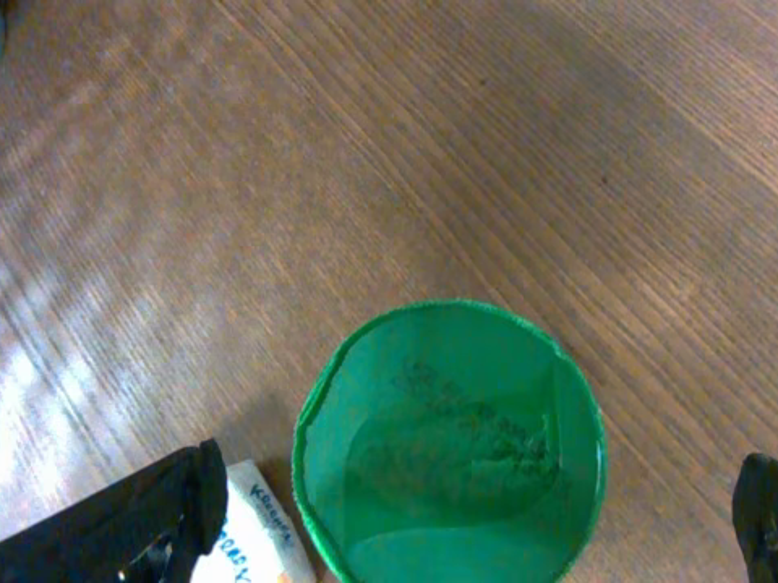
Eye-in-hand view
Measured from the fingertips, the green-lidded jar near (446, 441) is 1.5 cm away.
